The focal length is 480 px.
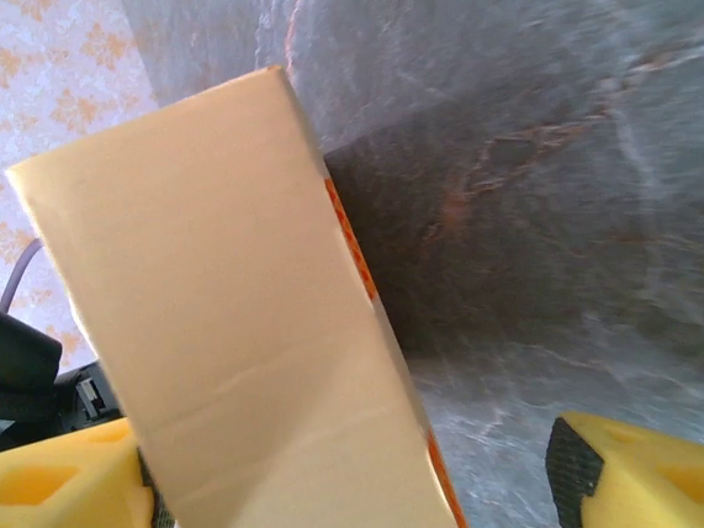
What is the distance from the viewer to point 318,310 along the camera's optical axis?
3.02 inches

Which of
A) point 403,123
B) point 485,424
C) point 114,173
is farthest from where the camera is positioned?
point 485,424

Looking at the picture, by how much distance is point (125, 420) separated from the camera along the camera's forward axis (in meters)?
0.086

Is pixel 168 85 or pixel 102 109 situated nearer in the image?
pixel 168 85

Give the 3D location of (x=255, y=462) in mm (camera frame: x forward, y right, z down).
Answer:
(77, -15, 31)

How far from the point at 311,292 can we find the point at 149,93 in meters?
0.685

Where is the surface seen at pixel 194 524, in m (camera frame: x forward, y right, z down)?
(0.077, -0.025, 0.041)

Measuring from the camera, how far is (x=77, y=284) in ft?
0.239

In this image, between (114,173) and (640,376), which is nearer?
(114,173)

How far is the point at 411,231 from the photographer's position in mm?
173

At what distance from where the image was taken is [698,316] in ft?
0.294

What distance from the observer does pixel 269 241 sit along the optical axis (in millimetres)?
75

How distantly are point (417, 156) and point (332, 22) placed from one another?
0.060m

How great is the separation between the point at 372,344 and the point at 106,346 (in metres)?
0.041

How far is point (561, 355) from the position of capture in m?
0.126

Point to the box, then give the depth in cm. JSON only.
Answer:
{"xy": [237, 330], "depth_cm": 7.6}

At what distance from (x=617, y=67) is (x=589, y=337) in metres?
0.062

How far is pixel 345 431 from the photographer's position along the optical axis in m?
0.078
